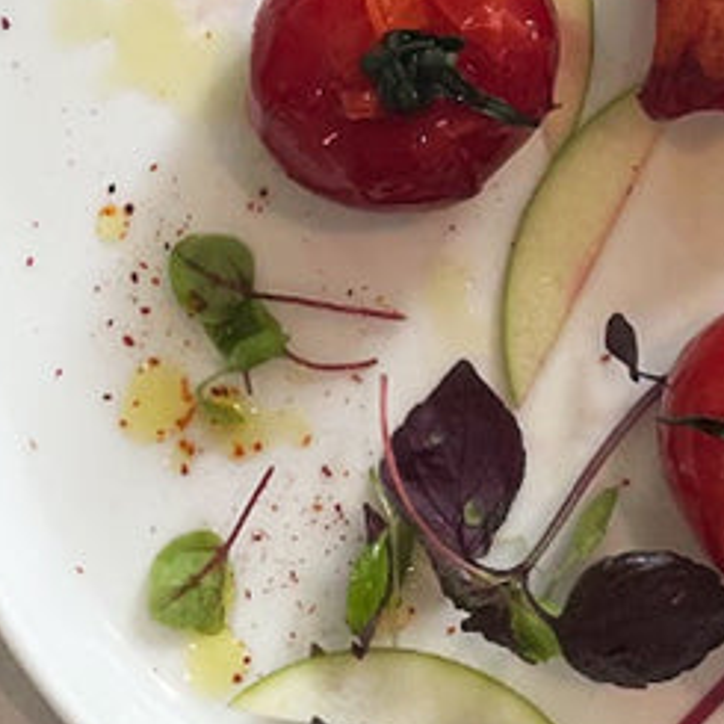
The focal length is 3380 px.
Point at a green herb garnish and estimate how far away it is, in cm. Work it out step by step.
Pixel: (243, 317)
Edges: (169, 261), (364, 367)
Span in the image = sqrt((364 - 169)^2 + (367 - 261)^2) = 222 px
Actual span: about 3.1 cm
Distance = focal length * actual span / span in the image = 3380 * 3.1 / 222 = 47.2 cm
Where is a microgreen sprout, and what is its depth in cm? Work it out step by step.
Pixel: (509, 601)
Edges: (382, 415), (695, 663)
Span in the image = sqrt((695 - 382)^2 + (663 - 415)^2) = 399 px
Actual span: about 5.6 cm
Distance = focal length * actual span / span in the image = 3380 * 5.6 / 399 = 47.4 cm
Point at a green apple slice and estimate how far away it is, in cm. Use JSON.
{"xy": [412, 704], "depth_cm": 47.9}
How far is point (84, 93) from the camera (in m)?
0.48
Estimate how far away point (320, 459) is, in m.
0.48
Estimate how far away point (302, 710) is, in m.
0.48
